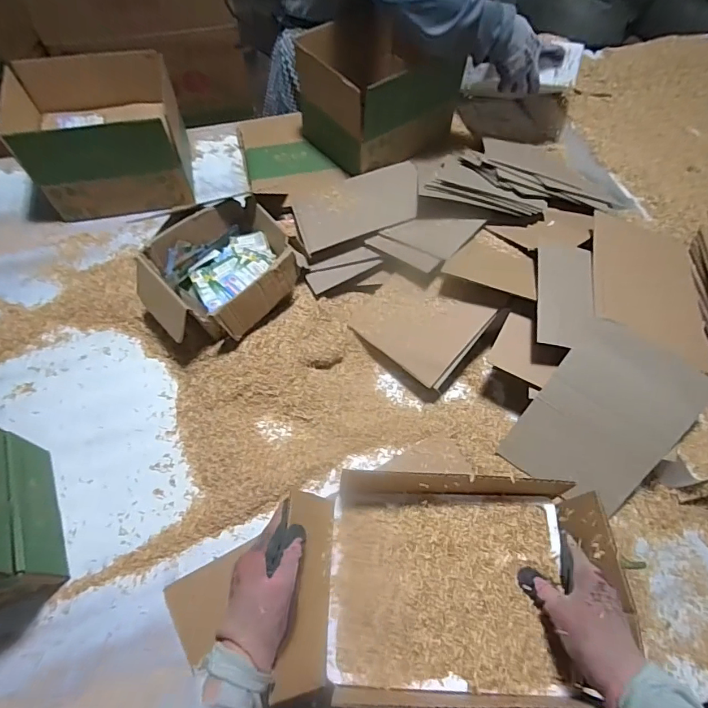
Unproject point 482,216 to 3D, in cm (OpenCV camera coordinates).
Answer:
(21.6, -22.5, 75.8)

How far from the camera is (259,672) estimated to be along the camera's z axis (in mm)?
344

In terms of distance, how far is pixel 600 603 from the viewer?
37.0 cm

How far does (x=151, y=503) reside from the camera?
62.8cm

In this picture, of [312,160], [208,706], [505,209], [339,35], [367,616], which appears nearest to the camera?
[208,706]

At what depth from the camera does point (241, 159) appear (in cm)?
99.9

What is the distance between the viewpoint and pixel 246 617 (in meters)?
0.354

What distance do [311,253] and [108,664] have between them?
636mm

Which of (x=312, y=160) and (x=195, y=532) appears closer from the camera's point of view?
(x=195, y=532)

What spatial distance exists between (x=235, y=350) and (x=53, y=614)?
413mm

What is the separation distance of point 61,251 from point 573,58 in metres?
1.020

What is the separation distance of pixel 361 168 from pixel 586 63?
631mm

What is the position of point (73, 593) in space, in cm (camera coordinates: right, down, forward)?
(-35.8, 30.9, 56.6)

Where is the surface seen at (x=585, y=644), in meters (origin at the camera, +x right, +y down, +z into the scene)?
(0.192, 0.242, 0.350)

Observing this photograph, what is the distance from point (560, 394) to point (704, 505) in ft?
0.867

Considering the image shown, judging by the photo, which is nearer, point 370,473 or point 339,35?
point 370,473

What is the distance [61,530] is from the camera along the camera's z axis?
0.603 meters

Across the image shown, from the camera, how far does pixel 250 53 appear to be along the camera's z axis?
2294 mm

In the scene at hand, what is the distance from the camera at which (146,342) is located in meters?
0.760

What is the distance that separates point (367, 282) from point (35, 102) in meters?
0.701

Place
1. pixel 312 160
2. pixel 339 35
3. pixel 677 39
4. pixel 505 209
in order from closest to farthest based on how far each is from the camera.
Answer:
pixel 505 209
pixel 339 35
pixel 312 160
pixel 677 39

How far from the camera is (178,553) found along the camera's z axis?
1.940 feet

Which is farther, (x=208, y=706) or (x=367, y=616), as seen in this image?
(x=367, y=616)
